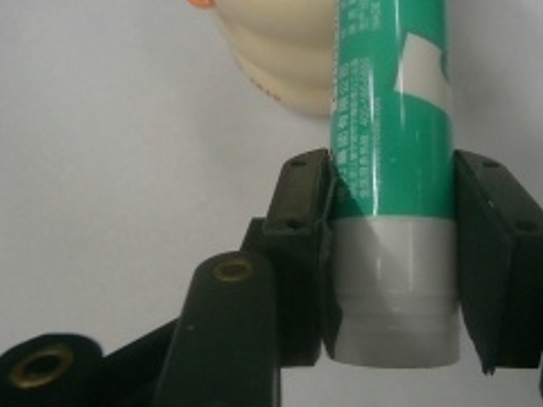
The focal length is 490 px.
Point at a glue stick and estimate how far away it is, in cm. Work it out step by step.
Pixel: (392, 209)
Opposite edges: (333, 132), (451, 132)
Size in pixels = 451 − 333 = 118 px
Physical size ≈ 2.3 cm
Depth = focal length × physical size / size in pixels = 490 × 2.3 / 118 = 9.6 cm
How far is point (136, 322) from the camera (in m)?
0.219
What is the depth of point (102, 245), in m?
0.230
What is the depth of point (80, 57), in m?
0.260
